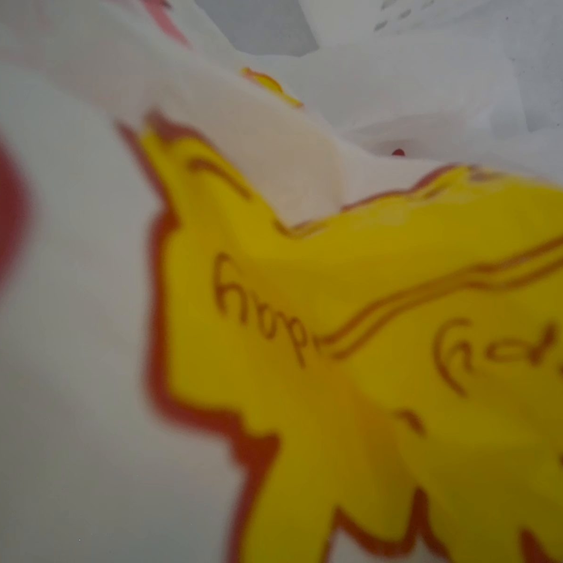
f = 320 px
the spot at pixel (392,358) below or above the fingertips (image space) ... above
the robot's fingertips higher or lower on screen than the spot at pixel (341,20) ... lower
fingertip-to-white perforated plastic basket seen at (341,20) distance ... 0.197 m
